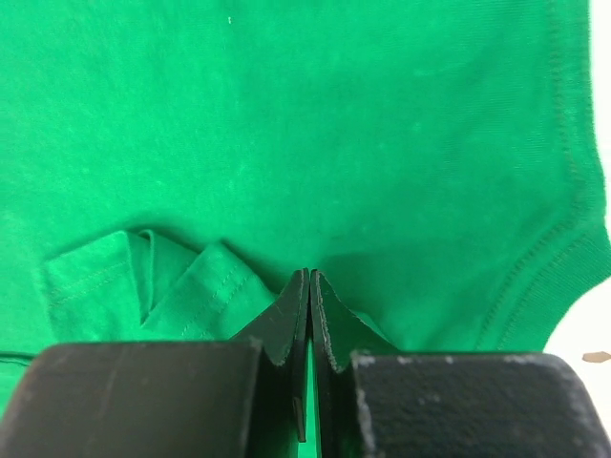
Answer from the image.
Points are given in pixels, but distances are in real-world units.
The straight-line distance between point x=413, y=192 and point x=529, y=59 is 56 mm.
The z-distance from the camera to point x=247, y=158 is 152 mm.
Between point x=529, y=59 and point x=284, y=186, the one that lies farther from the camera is point x=284, y=186.
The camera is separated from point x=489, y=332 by 152 mm.
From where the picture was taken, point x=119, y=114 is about 158 mm away.
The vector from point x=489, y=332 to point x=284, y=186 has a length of 102 mm.
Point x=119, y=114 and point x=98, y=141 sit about 18 mm from each other.
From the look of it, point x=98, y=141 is 165 mm from the camera.
